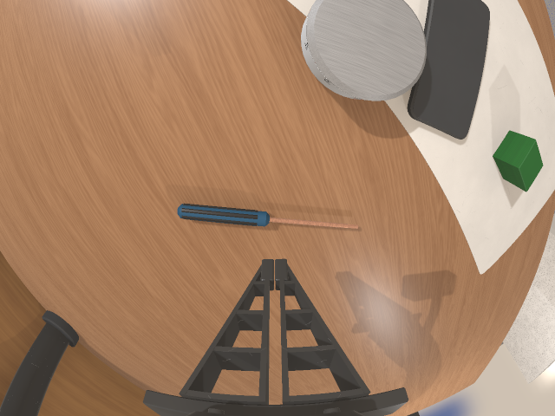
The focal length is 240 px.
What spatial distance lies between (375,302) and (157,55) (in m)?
0.338

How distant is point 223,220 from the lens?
19.6cm

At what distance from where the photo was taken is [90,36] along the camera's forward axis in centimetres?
12.9

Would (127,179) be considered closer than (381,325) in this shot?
Yes

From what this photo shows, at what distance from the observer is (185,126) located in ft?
0.568

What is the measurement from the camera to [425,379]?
0.433 meters

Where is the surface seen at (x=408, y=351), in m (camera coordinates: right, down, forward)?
(0.232, 0.255, 0.340)

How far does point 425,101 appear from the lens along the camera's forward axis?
158 millimetres

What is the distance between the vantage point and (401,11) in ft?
0.351

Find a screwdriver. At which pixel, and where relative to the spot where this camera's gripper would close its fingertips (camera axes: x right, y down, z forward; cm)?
(242, 217), offset (-2.7, -2.4, 6.0)

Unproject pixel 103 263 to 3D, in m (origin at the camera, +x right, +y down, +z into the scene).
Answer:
(-0.204, 0.065, 0.232)

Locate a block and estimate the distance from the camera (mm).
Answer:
(519,159), 151 mm

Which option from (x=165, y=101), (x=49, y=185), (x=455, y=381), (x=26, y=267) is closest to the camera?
(x=165, y=101)

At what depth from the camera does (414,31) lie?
11.3 cm

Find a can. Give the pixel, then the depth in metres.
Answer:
[364, 47], 0.120 metres

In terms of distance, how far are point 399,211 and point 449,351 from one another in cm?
43.0

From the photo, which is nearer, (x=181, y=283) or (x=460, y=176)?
(x=460, y=176)

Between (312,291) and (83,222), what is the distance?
264mm

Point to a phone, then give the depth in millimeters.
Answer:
(451,65), 143 millimeters

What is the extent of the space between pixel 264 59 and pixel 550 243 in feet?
5.727

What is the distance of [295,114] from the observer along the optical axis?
173mm
